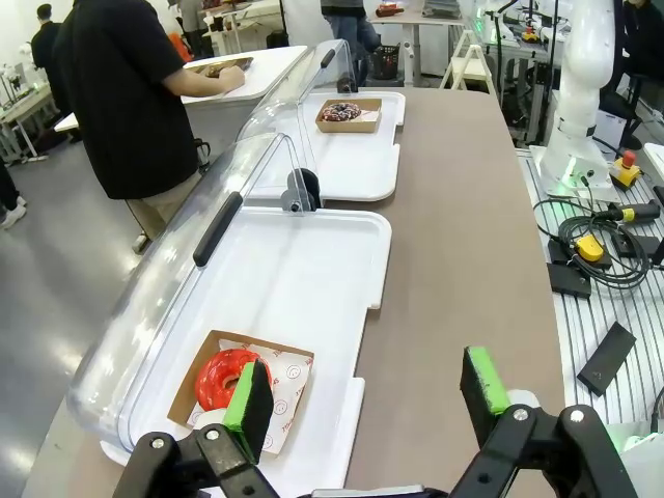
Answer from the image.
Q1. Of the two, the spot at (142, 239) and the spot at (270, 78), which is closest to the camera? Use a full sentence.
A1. When the spot at (142, 239) and the spot at (270, 78) are compared by distance to the camera, the closer is the spot at (270, 78).

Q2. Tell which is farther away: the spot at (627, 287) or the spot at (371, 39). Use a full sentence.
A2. Out of the spot at (627, 287) and the spot at (371, 39), the one further from the camera is the spot at (371, 39).

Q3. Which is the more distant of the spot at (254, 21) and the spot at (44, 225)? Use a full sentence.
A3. Of the spot at (254, 21) and the spot at (44, 225), the one farther from the camera is the spot at (254, 21).

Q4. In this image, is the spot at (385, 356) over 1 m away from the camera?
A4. nope

